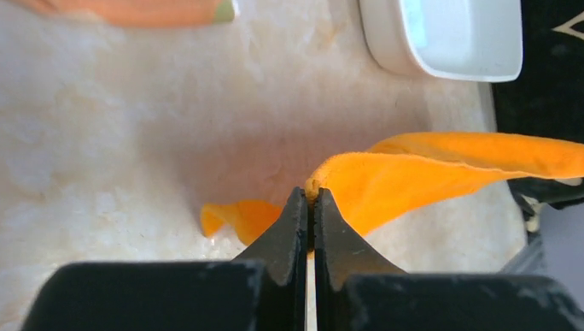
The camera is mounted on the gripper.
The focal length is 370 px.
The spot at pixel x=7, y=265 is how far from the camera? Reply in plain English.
The distance between the lens and the spot at pixel x=7, y=265 is 9.9 in.

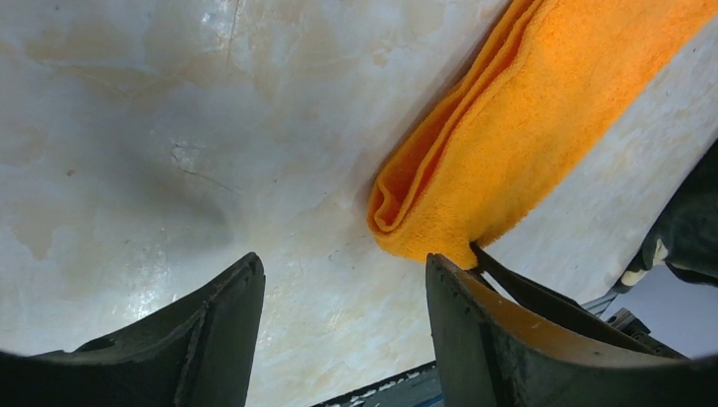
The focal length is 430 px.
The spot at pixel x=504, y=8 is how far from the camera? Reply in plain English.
The distance between the lens and the spot at pixel x=504, y=8 is 6.8 in.

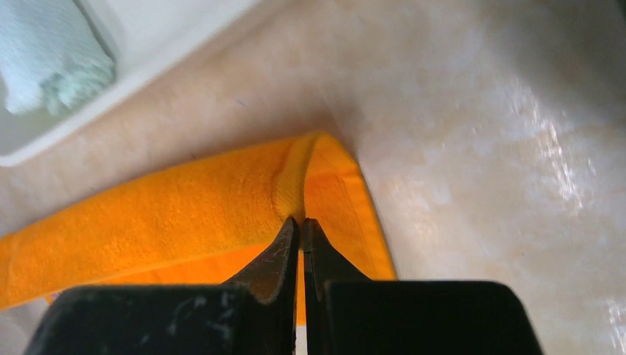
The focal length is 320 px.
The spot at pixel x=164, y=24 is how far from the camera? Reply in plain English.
The distance between the lens and the spot at pixel x=164, y=24 is 9.1 in.

